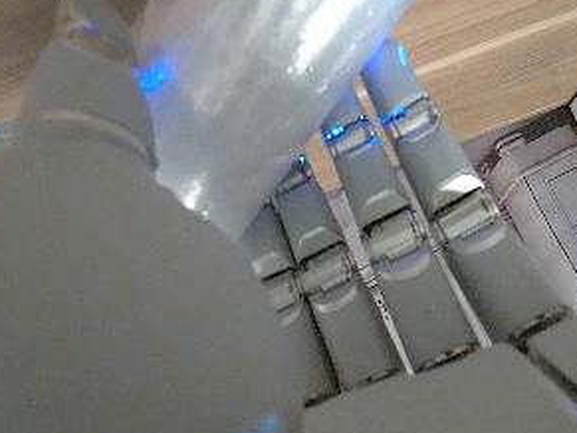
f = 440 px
Q1. Where along the depth axis is the spot at pixel (480,118), counting from the camera?
A1. About 47.4 cm.

Q2. how far away is the spot at pixel (439,46) from the camera in this shot
A2. About 33.1 cm.

Q3. Is the spot at pixel (518,161) nearer to the point the photo was taken from than the spot at pixel (413,24)? (yes/no)
A3. No.

Q4. Any idea how far the spot at pixel (518,161) is from the spot at pixel (544,209)?
A4. About 6.0 cm.

Q5. distance from the spot at pixel (413,24) to the spot at pixel (2,44)?
A5. About 23.3 cm.

Q6. Depth reading at the spot at pixel (520,223)?
A6. About 49.2 cm.

Q7. quick q: the spot at pixel (544,209) under 100 cm from the cam? (yes/no)
A7. Yes.

